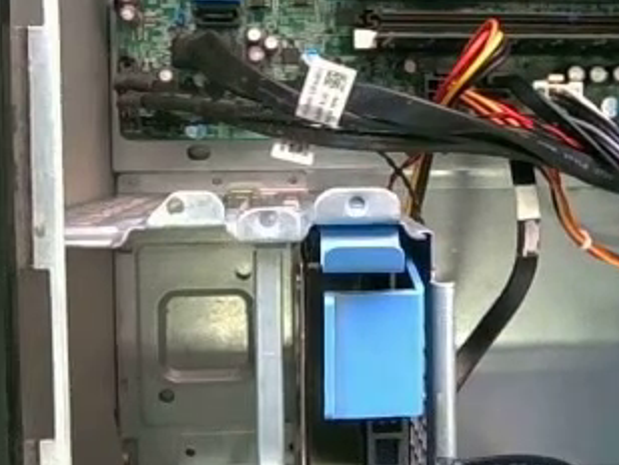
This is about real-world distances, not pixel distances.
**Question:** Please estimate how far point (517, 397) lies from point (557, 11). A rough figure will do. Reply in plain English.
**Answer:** Measured in 3D, the distance from point (517, 397) to point (557, 11) is 16 centimeters.

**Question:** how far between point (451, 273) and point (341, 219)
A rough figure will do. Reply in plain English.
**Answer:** Point (341, 219) lies at a distance from point (451, 273) of about 17 centimeters.

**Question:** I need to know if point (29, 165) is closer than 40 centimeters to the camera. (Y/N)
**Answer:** Y

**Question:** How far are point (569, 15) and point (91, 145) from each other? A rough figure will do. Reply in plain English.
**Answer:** Going straight from point (569, 15) to point (91, 145) covers 18 centimeters.

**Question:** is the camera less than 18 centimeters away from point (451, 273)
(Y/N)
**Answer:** N

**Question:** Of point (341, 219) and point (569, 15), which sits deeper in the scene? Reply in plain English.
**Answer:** Given point (341, 219) and point (569, 15), the farther one from the lens is point (569, 15).

